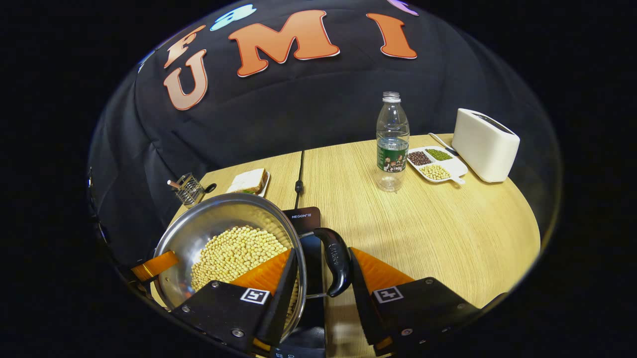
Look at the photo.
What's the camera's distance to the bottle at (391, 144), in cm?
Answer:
about 25.3 cm
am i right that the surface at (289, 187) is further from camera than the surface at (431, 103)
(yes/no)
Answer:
no
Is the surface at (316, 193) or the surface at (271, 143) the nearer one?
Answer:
the surface at (316, 193)
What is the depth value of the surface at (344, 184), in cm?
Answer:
about 37.5 cm
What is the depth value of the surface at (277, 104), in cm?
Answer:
about 49.9 cm
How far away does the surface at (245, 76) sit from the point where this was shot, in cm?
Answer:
about 40.1 cm
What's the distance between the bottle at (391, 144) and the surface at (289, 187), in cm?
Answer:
about 27.3 cm
